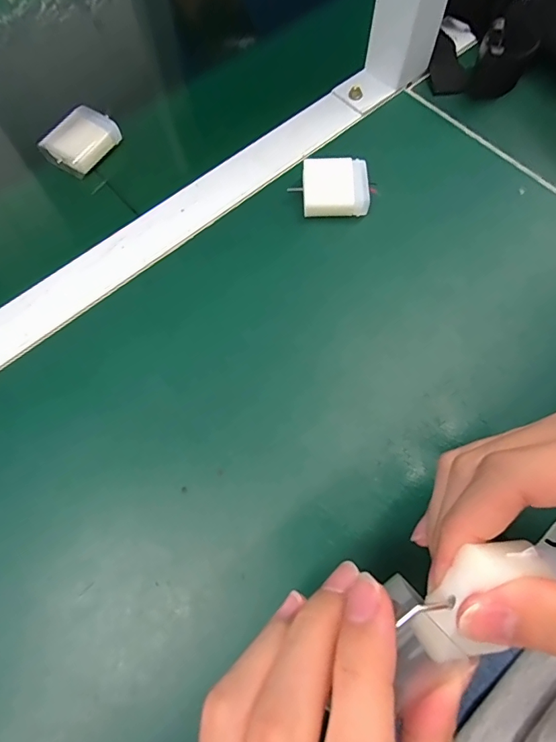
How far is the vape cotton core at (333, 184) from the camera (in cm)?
32.4
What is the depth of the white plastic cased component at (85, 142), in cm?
35.3
